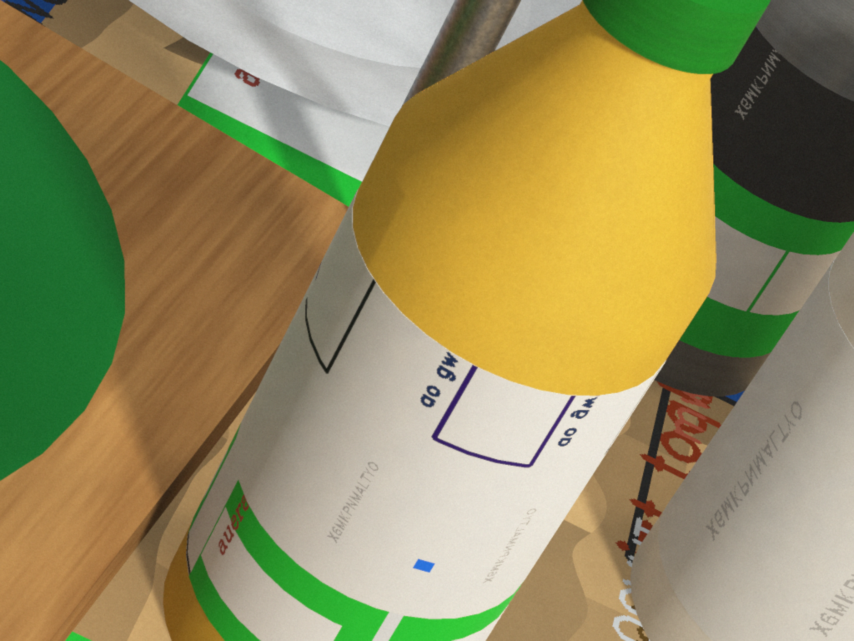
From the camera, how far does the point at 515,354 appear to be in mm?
401

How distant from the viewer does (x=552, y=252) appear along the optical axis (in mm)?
392

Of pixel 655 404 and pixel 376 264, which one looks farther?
pixel 655 404

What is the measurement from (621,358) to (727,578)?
123 millimetres

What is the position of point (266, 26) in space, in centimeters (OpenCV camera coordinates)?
(-4.5, -8.3, 64.9)

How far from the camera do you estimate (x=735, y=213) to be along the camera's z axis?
57.8 centimetres

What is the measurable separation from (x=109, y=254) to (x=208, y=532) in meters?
0.076

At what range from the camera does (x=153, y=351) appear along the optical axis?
51.4 centimetres

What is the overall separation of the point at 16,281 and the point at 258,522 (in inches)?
3.48

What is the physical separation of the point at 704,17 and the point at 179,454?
0.560 ft

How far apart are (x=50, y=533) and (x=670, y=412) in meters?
0.200

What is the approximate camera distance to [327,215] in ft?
1.895

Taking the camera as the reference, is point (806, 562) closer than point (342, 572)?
No

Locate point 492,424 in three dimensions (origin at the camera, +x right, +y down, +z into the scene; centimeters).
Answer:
(1.2, 1.9, 41.1)

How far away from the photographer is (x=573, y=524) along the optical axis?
0.554 metres

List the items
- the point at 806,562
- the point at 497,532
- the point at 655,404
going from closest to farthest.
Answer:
the point at 497,532
the point at 806,562
the point at 655,404

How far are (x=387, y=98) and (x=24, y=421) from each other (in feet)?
0.670

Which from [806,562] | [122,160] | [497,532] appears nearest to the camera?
[497,532]

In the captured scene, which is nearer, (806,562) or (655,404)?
(806,562)

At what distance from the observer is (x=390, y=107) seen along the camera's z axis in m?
0.629

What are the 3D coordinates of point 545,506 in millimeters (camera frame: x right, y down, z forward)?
(22, 35, 433)

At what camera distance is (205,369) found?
1.695 ft

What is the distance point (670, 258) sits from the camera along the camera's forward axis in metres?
0.401
